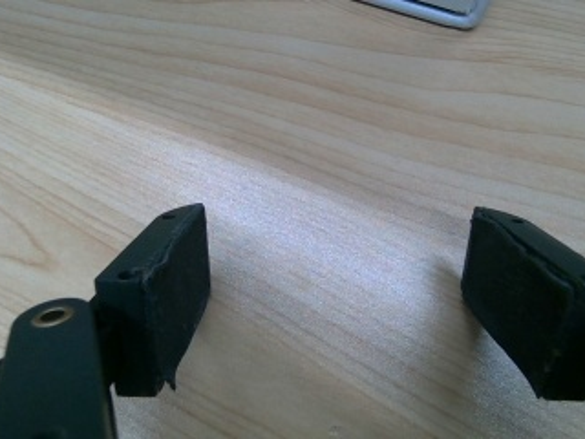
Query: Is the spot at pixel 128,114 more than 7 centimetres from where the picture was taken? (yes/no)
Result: yes
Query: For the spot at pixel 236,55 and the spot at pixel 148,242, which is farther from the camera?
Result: the spot at pixel 236,55
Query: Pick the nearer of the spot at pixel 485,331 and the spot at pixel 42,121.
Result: the spot at pixel 485,331
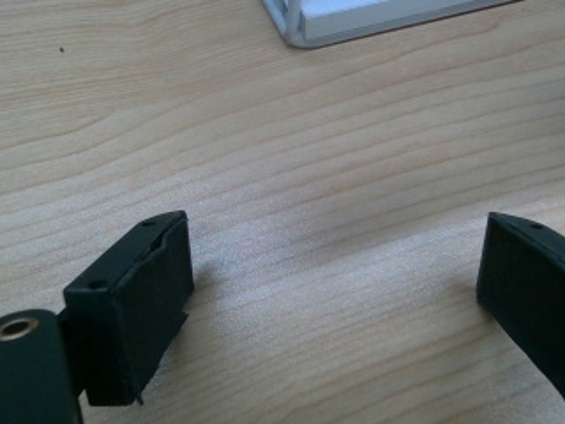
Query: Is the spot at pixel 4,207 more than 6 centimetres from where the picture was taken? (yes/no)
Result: yes
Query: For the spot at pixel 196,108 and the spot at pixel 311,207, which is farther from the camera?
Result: the spot at pixel 196,108
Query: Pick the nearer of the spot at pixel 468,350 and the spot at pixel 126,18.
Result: the spot at pixel 468,350
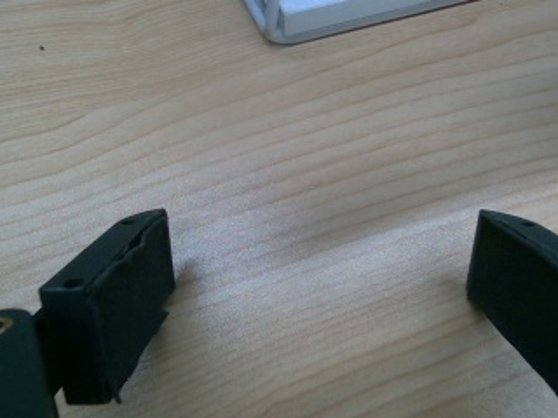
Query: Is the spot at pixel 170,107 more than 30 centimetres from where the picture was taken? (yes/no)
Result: no
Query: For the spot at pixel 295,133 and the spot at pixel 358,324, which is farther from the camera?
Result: the spot at pixel 295,133
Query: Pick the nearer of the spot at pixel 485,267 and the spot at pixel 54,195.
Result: the spot at pixel 485,267
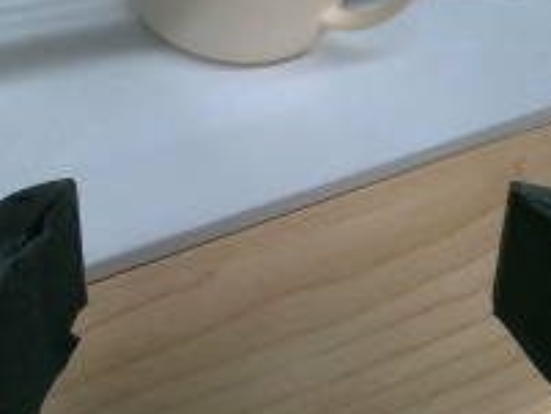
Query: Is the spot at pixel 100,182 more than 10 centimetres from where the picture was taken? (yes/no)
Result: yes
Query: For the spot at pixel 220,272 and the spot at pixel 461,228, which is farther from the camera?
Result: the spot at pixel 461,228
